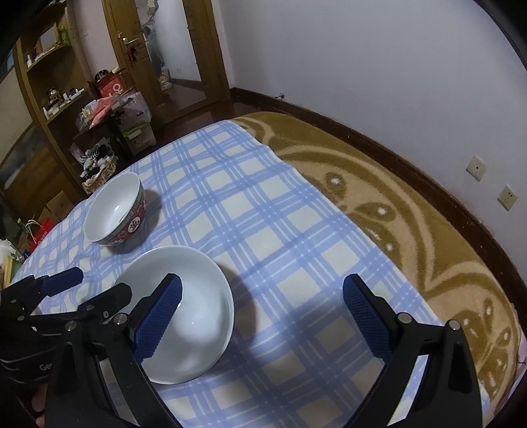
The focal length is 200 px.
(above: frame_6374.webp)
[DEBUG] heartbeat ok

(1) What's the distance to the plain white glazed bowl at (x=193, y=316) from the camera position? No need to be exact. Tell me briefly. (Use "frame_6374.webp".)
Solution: Around 17 cm.
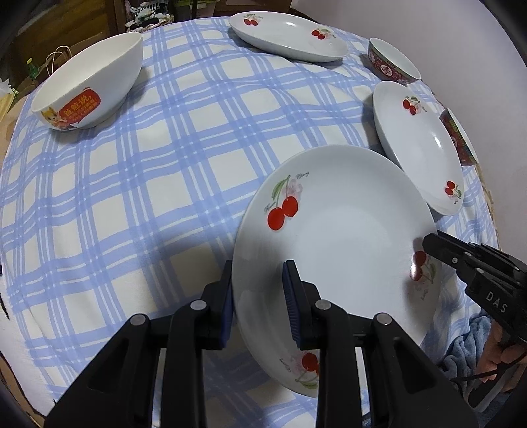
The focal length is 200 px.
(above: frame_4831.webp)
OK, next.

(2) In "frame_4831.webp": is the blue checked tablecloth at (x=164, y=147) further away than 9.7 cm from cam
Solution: Yep.
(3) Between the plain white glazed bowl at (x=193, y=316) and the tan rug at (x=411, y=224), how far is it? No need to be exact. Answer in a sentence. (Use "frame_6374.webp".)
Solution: It's about 26 cm.
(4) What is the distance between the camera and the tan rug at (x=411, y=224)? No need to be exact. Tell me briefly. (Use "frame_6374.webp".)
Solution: Approximately 20 cm.
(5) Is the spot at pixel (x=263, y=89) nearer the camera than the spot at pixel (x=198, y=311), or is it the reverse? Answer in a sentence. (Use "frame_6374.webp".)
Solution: Pretty sure it's the spot at pixel (x=198, y=311).
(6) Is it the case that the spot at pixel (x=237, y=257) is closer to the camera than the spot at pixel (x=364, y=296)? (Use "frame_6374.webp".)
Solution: Nope.
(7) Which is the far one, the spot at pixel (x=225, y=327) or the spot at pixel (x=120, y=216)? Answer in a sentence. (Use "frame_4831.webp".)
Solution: That would be the spot at pixel (x=120, y=216).
